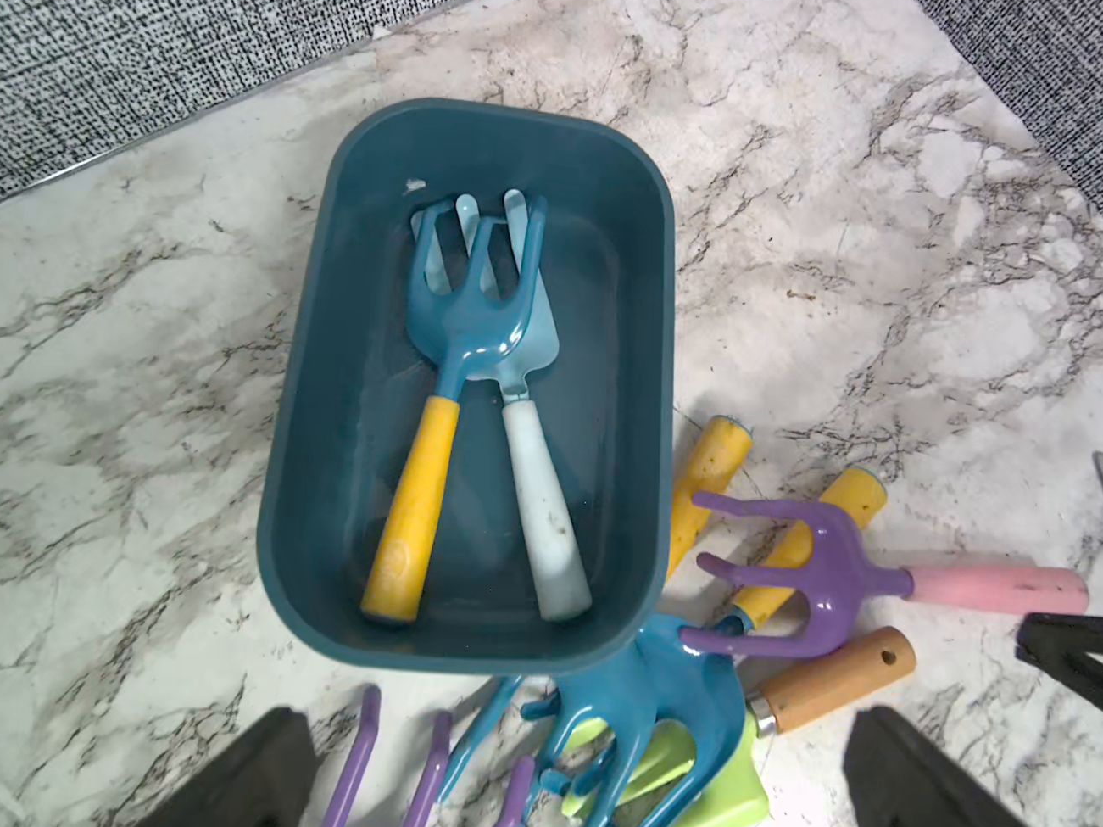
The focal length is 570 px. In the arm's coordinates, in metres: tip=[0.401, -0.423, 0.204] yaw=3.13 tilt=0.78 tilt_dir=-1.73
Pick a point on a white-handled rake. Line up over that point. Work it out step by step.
White-handled rake: at (545, 509)
Going straight down, the gripper lands at: (522, 657)
Gap right in the image ≈ 0.011 m
Gap up in the image ≈ 0.057 m
Image right, in the arm's axes = (cos(yaw), sin(yaw)) = (cos(3.13), sin(3.13)) = (-1.000, 0.012)
Image up, in the arm's axes = (-sin(yaw), cos(yaw)) = (-0.012, -1.000)
Move = gap right × image right + gap up × image up = 0.011 × (-1.000, 0.012) + 0.057 × (-0.012, -1.000) = (-0.012, -0.057) m
Goal = tip + move = (0.401, -0.423) + (-0.012, -0.057) = (0.389, -0.480) m
Distance to move = √((-0.012)² + (-0.057)²) = 0.058 m
Lined up to begin with (within 0.02 m)? 0.058 ≥ 0.02, so no
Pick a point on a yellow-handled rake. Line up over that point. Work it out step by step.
Yellow-handled rake: at (418, 500)
Going straight down, the gripper lands at: (522, 657)
Gap right in the image ≈ -0.046 m
Gap up in the image ≈ 0.058 m
Image right, in the arm's axes = (cos(yaw), sin(yaw)) = (cos(3.13), sin(3.13)) = (-1.000, 0.012)
Image up, in the arm's axes = (-sin(yaw), cos(yaw)) = (-0.012, -1.000)
Move = gap right × image right + gap up × image up = -0.046 × (-1.000, 0.012) + 0.058 × (-0.012, -1.000) = (0.045, -0.059) m
Goal = tip + move = (0.401, -0.423) + (0.045, -0.059) = (0.446, -0.482) m
Distance to move = √(0.045² + (-0.059)²) = 0.074 m
Lined up to begin with (within 0.02 m)? 0.074 ≥ 0.02, so no
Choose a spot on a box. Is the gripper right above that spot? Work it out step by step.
Box: at (312, 386)
Going straight down, the gripper lands at: (522, 657)
Gap right in the image ≈ -0.091 m
Gap up in the image ≈ 0.101 m
Image right, in the arm's axes = (cos(yaw), sin(yaw)) = (cos(3.13), sin(3.13)) = (-1.000, 0.012)
Image up, in the arm's axes = (-sin(yaw), cos(yaw)) = (-0.012, -1.000)
Move = gap right × image right + gap up × image up = -0.091 × (-1.000, 0.012) + 0.101 × (-0.012, -1.000) = (0.090, -0.102) m
Goal = tip + move = (0.401, -0.423) + (0.090, -0.102) = (0.491, -0.525) m
Distance to move = √(0.090² + (-0.102)²) = 0.136 m
Lined up (within 0.02 m)? 0.136 ≥ 0.02, so no
